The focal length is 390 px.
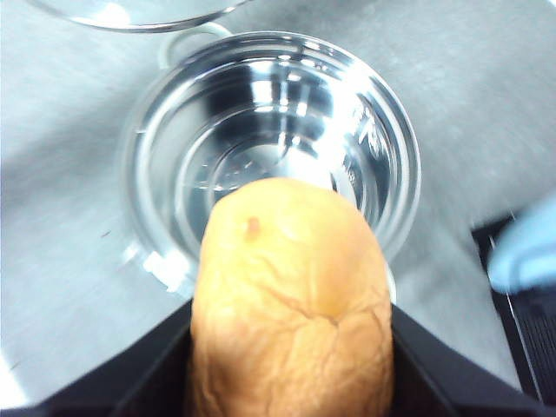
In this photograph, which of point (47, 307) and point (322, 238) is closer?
point (322, 238)

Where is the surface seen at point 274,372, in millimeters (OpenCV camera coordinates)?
(-2, 34, 80)

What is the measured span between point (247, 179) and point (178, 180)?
7.3cm

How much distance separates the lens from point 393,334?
94 mm

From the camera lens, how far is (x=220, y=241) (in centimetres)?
9.4

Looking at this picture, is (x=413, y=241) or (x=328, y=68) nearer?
(x=328, y=68)

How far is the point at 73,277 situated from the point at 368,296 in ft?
1.349

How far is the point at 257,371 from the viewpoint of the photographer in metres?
0.080

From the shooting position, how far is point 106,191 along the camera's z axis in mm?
442

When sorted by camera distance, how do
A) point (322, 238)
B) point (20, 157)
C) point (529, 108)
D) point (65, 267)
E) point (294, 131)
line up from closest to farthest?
point (322, 238)
point (294, 131)
point (65, 267)
point (20, 157)
point (529, 108)

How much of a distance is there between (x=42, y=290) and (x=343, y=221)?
1.393 ft

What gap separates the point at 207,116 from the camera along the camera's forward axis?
35.0 cm

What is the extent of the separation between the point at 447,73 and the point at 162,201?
377 millimetres

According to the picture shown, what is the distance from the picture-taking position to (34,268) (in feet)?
1.377

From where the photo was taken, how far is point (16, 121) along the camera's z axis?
1.510 feet

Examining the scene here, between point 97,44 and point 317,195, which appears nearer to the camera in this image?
point 317,195

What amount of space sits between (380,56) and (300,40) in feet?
0.651

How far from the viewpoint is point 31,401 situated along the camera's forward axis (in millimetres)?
388

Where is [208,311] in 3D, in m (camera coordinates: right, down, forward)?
(-0.017, 0.023, 0.088)

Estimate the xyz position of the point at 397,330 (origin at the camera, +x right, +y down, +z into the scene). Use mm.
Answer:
(27, 30, 95)

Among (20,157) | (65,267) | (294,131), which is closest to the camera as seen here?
(294,131)

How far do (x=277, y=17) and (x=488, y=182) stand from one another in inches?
12.83

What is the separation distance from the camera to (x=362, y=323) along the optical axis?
0.287 ft
